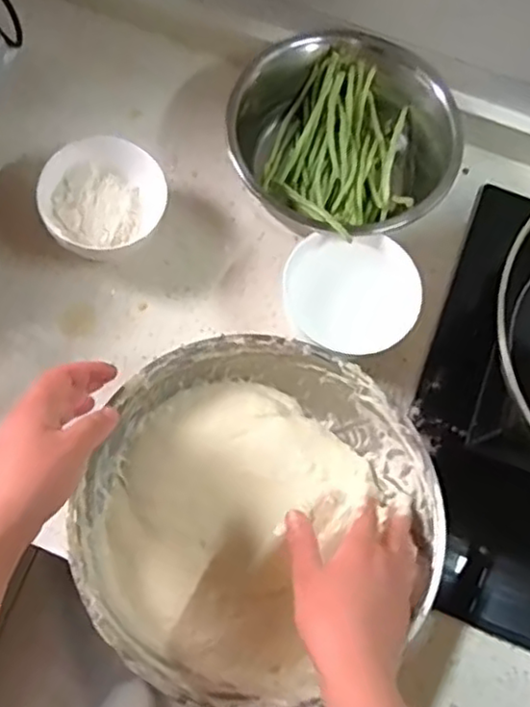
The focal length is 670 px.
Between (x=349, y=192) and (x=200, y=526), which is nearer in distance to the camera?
(x=200, y=526)

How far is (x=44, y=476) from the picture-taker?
16.72 inches

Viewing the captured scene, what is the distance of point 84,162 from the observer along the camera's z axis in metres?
0.678

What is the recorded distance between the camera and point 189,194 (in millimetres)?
726

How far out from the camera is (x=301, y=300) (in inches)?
25.58

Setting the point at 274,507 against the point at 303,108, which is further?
the point at 303,108

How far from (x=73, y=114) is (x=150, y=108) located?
95 mm

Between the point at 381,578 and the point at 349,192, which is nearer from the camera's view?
the point at 381,578

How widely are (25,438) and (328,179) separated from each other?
0.442 m

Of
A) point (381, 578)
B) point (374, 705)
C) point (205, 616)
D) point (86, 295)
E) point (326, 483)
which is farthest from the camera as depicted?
point (86, 295)

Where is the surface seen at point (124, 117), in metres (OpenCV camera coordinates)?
(-0.163, -0.270, 0.770)

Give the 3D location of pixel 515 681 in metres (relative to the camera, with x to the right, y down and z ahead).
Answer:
(0.220, 0.293, 0.612)

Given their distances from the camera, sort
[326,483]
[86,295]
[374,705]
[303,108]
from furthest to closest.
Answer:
[303,108] → [86,295] → [326,483] → [374,705]

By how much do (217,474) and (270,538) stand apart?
0.233ft

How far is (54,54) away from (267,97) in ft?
0.834

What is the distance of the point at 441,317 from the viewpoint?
727mm

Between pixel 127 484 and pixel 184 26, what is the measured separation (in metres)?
0.522

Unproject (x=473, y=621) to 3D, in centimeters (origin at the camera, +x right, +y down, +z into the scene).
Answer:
(18.8, 24.5, 62.4)

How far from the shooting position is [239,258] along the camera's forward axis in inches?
28.15

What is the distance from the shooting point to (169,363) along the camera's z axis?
0.585 m

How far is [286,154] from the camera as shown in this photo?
74.2 centimetres

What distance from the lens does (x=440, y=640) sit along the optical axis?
0.618 meters

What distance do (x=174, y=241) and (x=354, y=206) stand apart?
19.1 centimetres
